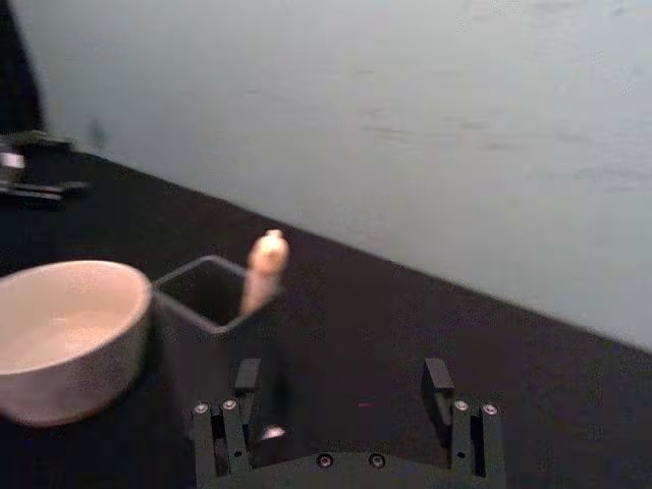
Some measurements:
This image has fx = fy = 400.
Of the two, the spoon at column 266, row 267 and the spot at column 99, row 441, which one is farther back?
the spot at column 99, row 441
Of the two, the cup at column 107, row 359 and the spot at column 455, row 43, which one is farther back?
the spot at column 455, row 43
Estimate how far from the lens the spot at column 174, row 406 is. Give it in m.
0.302 m
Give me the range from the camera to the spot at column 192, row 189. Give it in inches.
27.3 in
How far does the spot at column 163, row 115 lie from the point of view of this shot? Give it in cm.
67.7 cm
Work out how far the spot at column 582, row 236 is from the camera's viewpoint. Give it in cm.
38.6 cm
